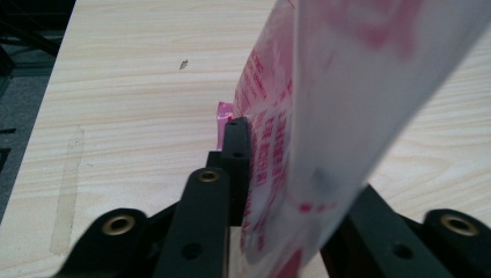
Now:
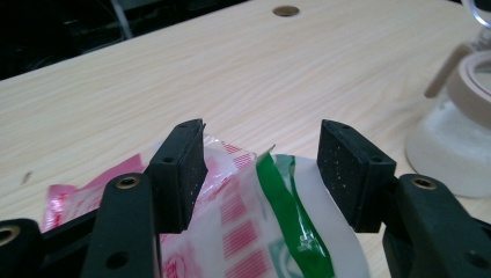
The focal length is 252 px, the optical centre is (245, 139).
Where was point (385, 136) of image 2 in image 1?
out of view
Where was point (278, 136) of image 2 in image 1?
[457, 115]
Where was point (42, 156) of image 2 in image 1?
[197, 50]
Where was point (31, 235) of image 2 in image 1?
on the gripper
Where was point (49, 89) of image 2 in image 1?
out of view
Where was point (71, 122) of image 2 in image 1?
[224, 29]
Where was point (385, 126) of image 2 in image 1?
out of view
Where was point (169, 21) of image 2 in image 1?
out of view
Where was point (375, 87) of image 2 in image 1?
out of view
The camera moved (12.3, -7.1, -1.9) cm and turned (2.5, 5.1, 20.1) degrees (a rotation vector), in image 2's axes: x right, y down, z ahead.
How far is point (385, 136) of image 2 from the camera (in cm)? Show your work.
Same point in image 1: out of view, so can't triangulate
Depth ≈ 26.1 cm
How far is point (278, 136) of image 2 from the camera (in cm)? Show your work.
Same point in image 1: (457, 115)
Lens distortion: small
With the camera's turn undone = (457, 115) rotated by (-2.5, -5.1, -20.1) degrees = (403, 65)
Disparity in x = 403 - 278 = 125 px
Pixels from centre = 403 - 245 = 158 px
Depth = (focal length × move right - pixels from centre × move ahead) / disparity = (252 × 12.3 - 158 × (-1.9)) / 125 = (3099.6 - (-300.2)) / 125 = 3399.8 / 125 = 27.2 cm
